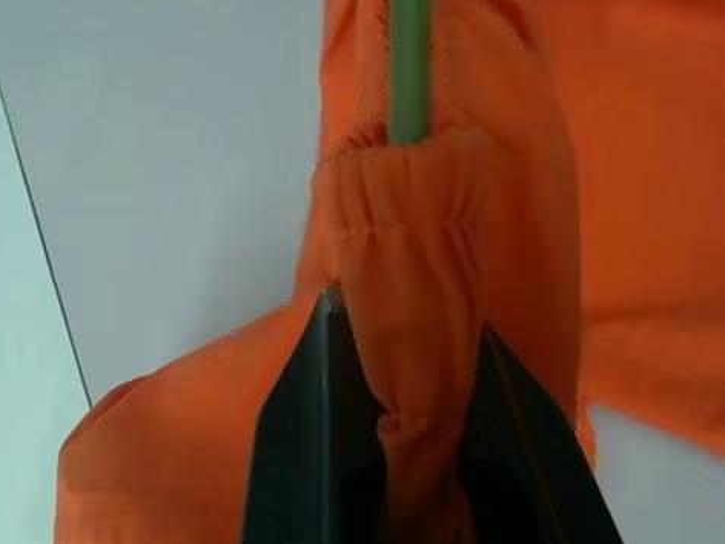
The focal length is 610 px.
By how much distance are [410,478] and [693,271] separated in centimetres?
17.7

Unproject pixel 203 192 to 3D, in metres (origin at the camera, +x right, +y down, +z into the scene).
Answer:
(-0.078, -0.039, 0.291)

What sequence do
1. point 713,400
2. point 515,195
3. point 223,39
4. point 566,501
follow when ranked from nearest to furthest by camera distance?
point 566,501 → point 515,195 → point 713,400 → point 223,39

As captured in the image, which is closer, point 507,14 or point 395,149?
point 395,149

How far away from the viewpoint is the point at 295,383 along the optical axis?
0.217ft

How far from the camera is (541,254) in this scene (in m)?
0.096

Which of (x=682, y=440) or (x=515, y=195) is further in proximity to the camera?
(x=682, y=440)

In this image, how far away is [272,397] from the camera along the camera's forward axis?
0.067 metres

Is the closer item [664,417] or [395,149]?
[395,149]

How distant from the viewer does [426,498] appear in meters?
0.065

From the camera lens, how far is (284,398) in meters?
0.066

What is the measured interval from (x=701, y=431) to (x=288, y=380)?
188 millimetres

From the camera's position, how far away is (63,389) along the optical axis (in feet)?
0.992

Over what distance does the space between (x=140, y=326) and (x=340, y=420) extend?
25.6 cm

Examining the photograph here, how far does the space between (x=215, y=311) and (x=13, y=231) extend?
14.2cm

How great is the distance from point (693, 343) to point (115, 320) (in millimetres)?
250

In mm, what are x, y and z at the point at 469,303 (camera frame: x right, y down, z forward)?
(11, 3, 67)

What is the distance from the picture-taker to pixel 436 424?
0.065 m

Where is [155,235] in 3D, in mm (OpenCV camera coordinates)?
(-103, -18, 297)

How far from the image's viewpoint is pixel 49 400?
0.998 feet

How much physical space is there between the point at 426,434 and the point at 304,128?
0.233 meters

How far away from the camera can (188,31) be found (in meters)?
0.307

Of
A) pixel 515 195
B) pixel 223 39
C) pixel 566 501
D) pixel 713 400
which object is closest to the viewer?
pixel 566 501
